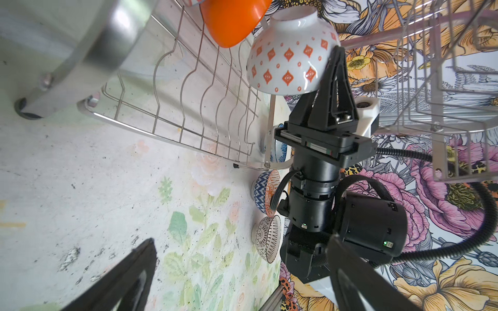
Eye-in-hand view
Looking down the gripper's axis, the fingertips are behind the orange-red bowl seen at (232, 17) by 172 mm.
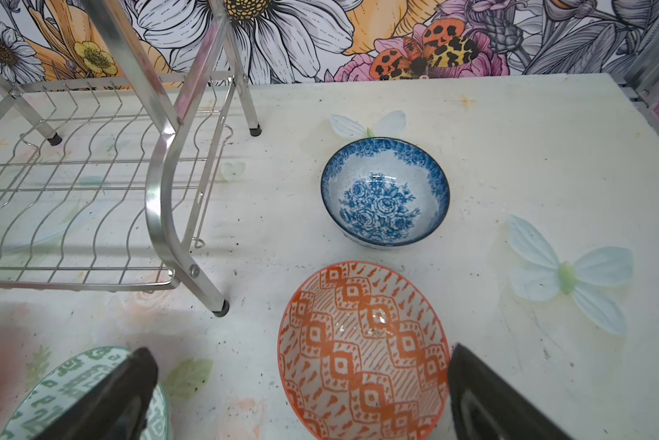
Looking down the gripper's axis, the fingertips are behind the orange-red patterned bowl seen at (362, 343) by 109 mm.
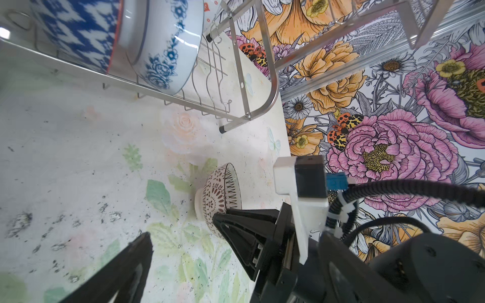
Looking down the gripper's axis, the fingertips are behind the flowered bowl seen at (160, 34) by 114 mm.
